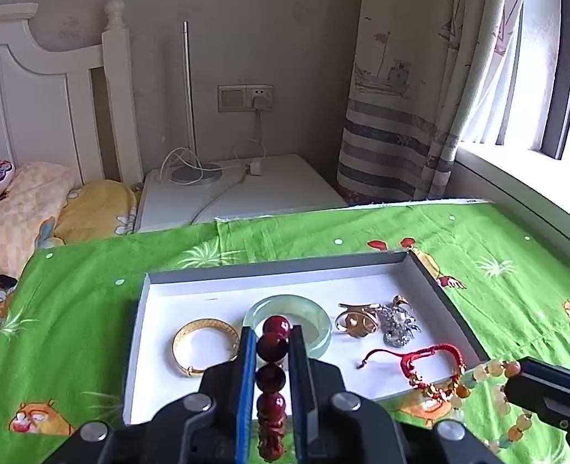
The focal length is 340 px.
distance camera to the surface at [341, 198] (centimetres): 89.0
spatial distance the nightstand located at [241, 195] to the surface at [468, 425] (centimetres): 75.1
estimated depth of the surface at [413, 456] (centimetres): 6.3
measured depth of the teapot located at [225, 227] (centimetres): no teapot visible
